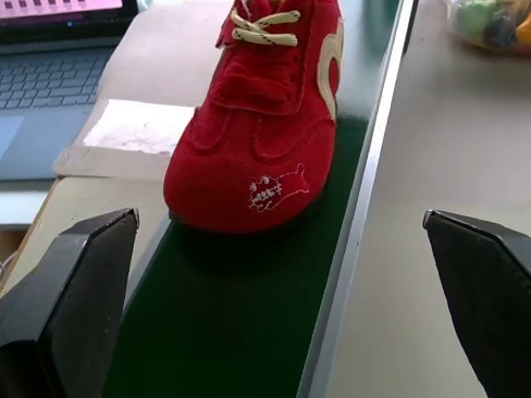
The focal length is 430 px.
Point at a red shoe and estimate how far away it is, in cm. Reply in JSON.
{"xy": [250, 163], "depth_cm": 17.1}
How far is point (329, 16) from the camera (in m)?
0.20
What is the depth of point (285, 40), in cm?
19.0
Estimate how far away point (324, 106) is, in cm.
18.8
